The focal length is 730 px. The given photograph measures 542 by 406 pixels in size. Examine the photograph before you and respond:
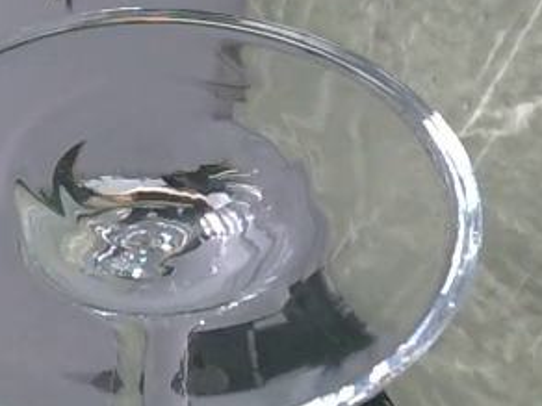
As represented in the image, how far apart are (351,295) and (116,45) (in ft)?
0.248

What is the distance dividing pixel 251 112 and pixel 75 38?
0.135 feet

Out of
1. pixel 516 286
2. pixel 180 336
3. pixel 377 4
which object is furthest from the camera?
pixel 377 4

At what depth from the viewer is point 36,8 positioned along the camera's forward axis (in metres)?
0.707

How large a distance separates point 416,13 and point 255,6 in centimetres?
27.0

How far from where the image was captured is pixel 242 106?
15.1cm

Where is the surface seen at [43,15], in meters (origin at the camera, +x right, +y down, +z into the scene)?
(-0.223, -0.183, 0.714)

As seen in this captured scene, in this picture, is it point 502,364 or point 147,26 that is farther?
point 502,364

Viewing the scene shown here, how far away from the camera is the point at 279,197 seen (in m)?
0.138

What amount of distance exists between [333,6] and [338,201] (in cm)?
47.3

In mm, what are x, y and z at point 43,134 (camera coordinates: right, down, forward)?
(-44, -13, 139)

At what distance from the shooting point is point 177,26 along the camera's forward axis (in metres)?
0.160

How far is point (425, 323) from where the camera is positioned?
114 mm

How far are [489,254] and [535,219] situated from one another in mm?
45

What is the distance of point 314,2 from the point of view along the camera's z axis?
0.613 m

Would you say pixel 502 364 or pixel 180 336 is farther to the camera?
pixel 502 364

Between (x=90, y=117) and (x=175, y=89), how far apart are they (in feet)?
0.061

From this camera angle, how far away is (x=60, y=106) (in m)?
0.144

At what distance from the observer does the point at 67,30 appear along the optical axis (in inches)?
6.12

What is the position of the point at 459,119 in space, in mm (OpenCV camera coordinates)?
(112, -49, 460)

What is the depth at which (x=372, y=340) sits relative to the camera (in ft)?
0.365

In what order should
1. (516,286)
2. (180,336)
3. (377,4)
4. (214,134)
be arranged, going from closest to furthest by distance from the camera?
(180,336)
(214,134)
(516,286)
(377,4)
